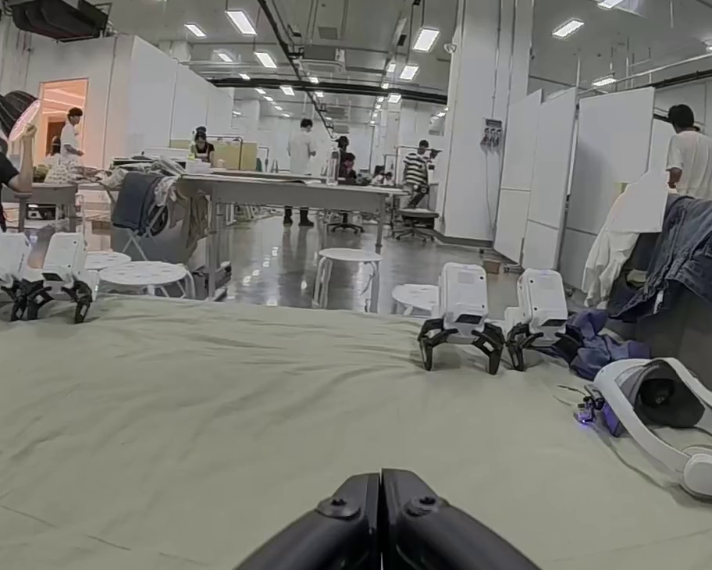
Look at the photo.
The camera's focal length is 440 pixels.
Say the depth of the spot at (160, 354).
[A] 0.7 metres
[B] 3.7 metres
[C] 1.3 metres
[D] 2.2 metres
A
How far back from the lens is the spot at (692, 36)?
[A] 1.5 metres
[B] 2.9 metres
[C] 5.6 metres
C
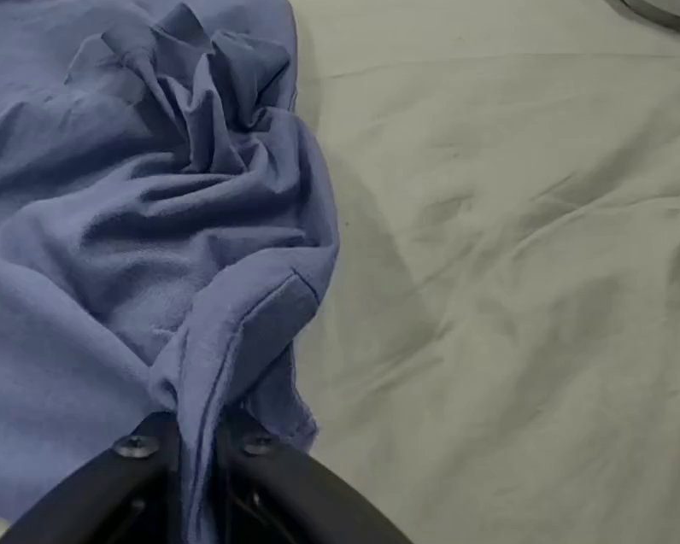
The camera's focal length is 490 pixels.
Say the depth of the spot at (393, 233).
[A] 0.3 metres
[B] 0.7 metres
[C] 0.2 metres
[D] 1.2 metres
C
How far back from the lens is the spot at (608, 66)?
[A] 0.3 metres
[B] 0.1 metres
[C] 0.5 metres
A
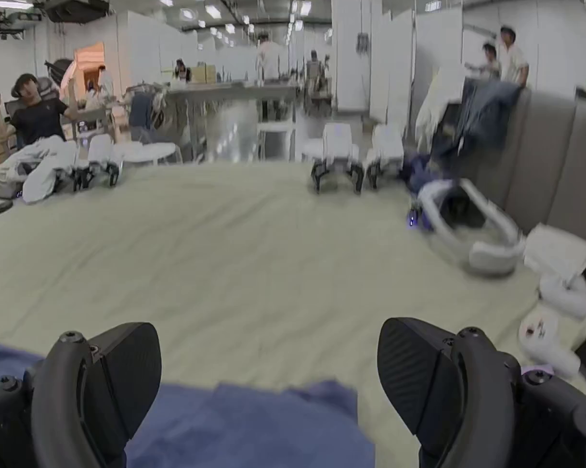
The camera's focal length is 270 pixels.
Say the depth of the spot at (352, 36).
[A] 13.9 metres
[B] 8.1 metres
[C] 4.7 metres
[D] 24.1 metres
C
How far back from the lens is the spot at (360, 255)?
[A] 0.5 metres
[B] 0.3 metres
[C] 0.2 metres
A
